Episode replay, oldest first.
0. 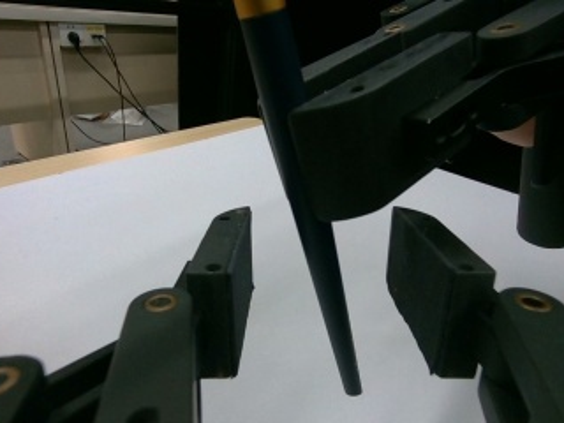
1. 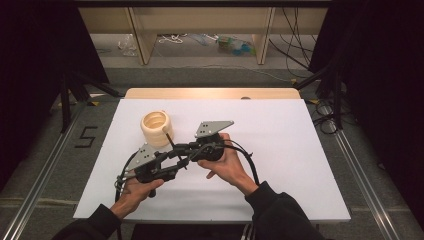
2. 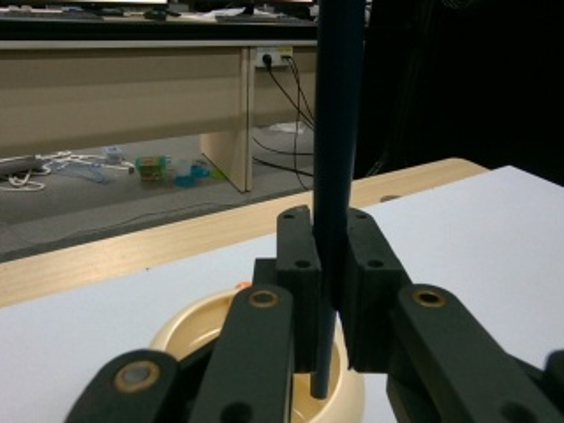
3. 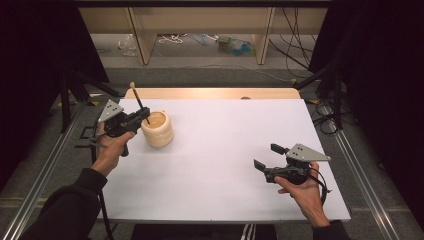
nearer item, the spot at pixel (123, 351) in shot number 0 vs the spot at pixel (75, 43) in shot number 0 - The spot at pixel (123, 351) in shot number 0
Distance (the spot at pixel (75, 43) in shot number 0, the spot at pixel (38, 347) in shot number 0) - 1.48 m
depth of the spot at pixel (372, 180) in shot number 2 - 0.60 m
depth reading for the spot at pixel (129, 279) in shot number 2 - 0.35 m
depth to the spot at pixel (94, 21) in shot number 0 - 1.40 m
